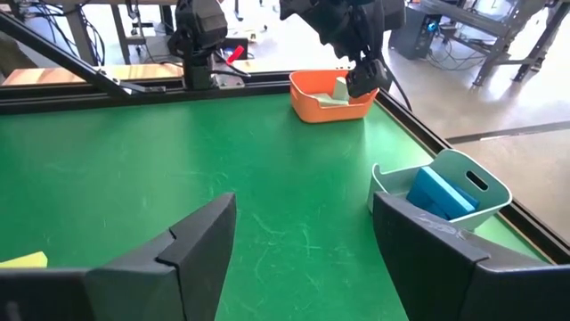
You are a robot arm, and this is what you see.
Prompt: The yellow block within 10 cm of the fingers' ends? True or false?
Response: false

